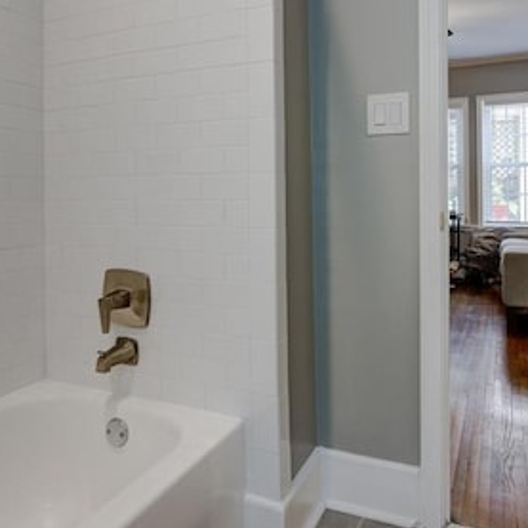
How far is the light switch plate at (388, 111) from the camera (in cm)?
179.1
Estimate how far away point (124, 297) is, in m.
1.797
